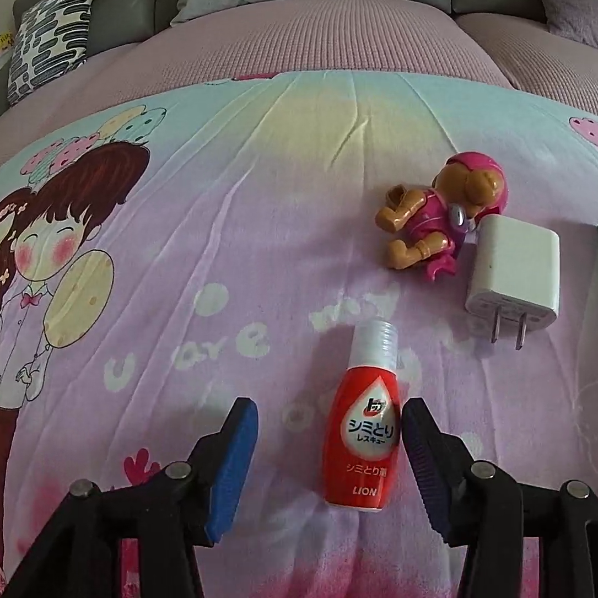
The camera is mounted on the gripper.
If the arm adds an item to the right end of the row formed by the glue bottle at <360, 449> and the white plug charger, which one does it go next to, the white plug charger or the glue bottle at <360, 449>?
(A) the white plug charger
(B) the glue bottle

A

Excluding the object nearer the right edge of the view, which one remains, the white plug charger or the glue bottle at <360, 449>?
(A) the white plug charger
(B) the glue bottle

B

